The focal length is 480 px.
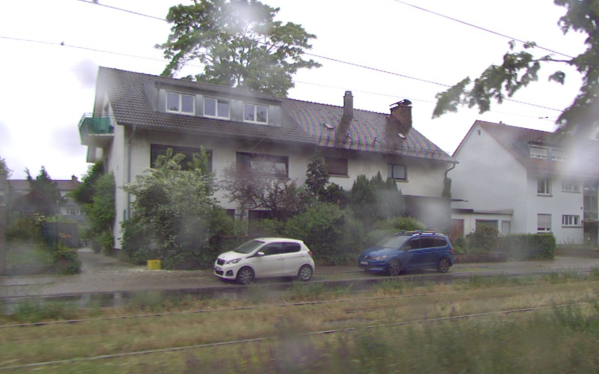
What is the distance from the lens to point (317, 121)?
3117cm

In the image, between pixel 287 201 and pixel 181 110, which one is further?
pixel 181 110

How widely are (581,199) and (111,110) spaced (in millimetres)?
39042

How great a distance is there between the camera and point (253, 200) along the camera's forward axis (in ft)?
74.8

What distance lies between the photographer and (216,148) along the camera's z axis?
2549 centimetres

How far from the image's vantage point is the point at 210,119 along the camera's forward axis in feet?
83.1

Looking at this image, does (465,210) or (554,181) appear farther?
(554,181)

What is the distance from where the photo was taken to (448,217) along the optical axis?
3313cm

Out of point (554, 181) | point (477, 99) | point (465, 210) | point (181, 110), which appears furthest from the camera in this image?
point (554, 181)

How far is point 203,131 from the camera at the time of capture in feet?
81.9

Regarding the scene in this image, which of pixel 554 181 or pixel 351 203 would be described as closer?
pixel 351 203

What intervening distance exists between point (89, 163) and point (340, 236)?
16.0m

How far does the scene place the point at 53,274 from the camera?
15909 millimetres

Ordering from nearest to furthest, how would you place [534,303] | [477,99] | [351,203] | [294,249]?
[477,99], [534,303], [294,249], [351,203]

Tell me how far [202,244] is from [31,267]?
618cm

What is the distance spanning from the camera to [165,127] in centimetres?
2346

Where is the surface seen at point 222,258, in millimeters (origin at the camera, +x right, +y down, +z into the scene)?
(-2562, 2285, 16084)

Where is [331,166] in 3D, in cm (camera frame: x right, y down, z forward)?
(189, -116, 2912)

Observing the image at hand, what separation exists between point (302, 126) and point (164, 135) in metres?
8.36

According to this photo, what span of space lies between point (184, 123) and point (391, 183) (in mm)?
11917

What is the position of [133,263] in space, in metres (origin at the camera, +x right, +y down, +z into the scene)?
(-6.89, 3.04, 19.97)

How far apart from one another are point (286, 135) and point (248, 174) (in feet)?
18.2

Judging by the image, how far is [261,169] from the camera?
76.6 feet
